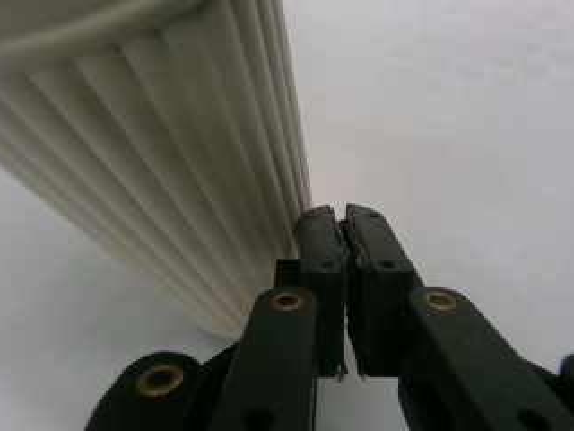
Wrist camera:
Input: What's the depth of the surface at (171, 347) in this frame?
Output: 13.9 centimetres
Input: Is the surface at (345, 90) or is the surface at (555, 257) the farther one from the camera?
Output: the surface at (345, 90)
Input: Note to self: check how much farther the surface at (474, 162) is from the camera than the surface at (27, 394).
Output: 2.2 centimetres
Input: Compute the norm of the vector from the surface at (27, 394) to the surface at (171, 347).
Output: 5.1 centimetres
Input: Please report the distance between the lens and the surface at (88, 376).
Output: 13.8 centimetres
Input: What is the distance between the surface at (147, 266) and the surface at (555, 257), measured point to point?
Output: 13.6 centimetres
